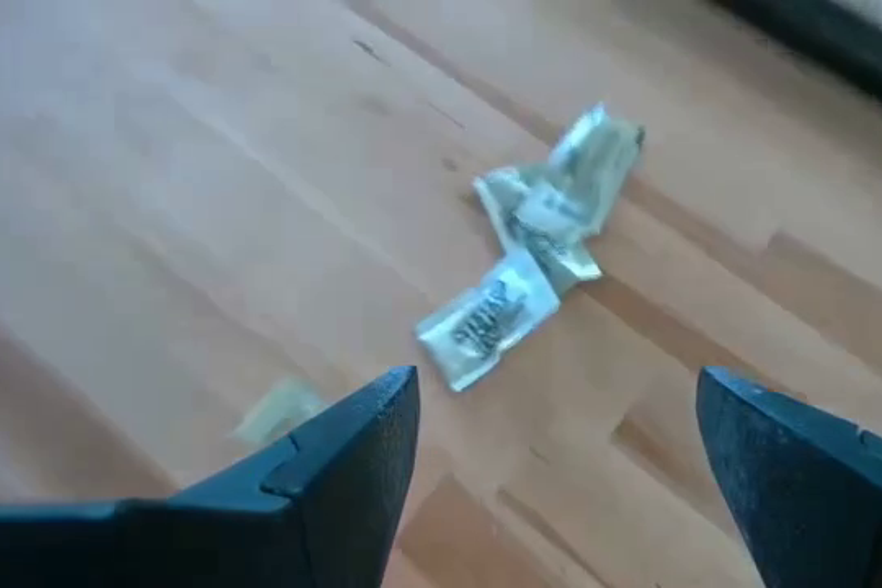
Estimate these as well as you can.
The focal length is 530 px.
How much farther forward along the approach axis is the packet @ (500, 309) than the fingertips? 11.6 centimetres
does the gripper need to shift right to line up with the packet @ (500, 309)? nope
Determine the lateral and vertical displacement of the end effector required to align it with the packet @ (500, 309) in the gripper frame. left: 1.7 centimetres, down: 3.0 centimetres
